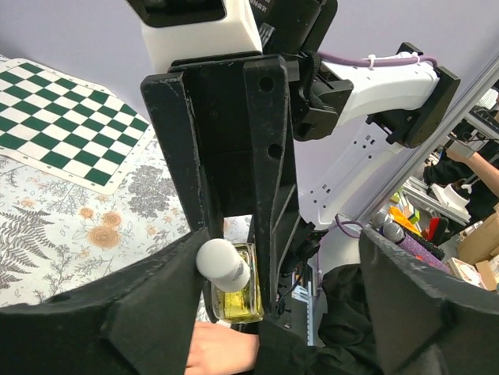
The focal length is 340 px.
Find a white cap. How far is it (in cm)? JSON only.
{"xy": [222, 267], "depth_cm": 12.6}
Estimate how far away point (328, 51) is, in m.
0.743
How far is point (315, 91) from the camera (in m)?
0.304
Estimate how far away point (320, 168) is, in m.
0.921
